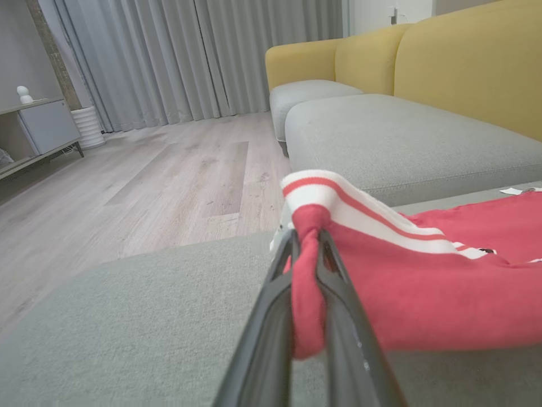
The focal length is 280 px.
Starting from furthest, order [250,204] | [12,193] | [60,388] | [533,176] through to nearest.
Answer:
[12,193] → [250,204] → [533,176] → [60,388]

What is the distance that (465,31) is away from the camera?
0.860 meters

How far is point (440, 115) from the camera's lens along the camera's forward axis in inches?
31.65

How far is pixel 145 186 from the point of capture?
67.15 inches

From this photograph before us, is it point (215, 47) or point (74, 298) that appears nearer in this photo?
point (74, 298)

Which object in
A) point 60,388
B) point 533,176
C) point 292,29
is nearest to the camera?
point 60,388

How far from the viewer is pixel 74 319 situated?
28.8 centimetres

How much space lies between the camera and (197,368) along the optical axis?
20.1cm

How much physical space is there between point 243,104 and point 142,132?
119.0 centimetres

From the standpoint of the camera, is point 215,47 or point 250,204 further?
point 215,47

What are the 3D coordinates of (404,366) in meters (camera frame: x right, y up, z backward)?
(0.087, -0.107, -0.165)

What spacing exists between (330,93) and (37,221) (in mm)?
1712

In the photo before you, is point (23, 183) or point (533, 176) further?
point (23, 183)

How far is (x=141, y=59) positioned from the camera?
325.3 centimetres

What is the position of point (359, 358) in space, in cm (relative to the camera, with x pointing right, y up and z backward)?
(1.9, -3.3, -5.6)

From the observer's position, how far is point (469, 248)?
0.232 m

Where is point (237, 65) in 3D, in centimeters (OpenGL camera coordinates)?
(-37.8, 158.7, -330.0)

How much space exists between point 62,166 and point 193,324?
2763mm

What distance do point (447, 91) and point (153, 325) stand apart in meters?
1.181

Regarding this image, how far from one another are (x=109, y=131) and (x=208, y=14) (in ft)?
5.842

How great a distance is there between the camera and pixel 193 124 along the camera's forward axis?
3336 millimetres

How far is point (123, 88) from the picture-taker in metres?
3.374

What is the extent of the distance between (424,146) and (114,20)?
12.016ft
